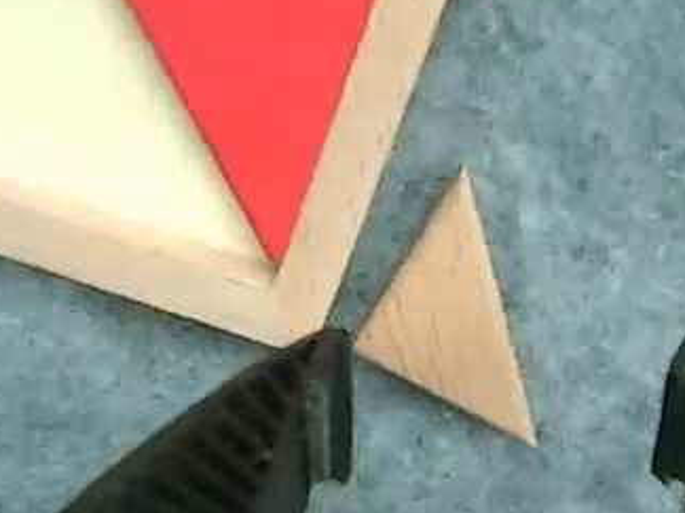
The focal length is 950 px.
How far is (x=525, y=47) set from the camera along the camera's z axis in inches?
5.46

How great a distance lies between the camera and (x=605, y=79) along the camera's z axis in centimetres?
13.9

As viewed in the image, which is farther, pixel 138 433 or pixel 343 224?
pixel 138 433

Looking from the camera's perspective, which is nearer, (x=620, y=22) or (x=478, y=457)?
(x=620, y=22)

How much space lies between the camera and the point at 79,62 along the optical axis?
0.143 meters

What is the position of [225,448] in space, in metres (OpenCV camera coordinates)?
(-0.012, 0.020, 0.102)

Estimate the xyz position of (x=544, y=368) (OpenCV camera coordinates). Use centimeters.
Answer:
(3.3, 1.8, 15.7)

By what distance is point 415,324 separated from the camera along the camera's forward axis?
0.484ft

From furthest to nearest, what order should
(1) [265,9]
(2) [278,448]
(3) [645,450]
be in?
(3) [645,450] → (1) [265,9] → (2) [278,448]

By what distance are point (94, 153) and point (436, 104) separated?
0.053 meters

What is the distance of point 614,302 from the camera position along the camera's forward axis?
0.152m

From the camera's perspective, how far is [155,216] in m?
0.151

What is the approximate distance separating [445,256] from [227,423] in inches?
1.97

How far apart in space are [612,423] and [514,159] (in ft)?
0.161

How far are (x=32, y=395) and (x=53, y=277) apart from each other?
0.022 m

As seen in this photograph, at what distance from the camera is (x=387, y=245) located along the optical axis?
0.499 ft

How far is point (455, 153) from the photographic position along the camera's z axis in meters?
0.145

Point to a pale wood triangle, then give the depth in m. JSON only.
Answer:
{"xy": [449, 307], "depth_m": 0.146}
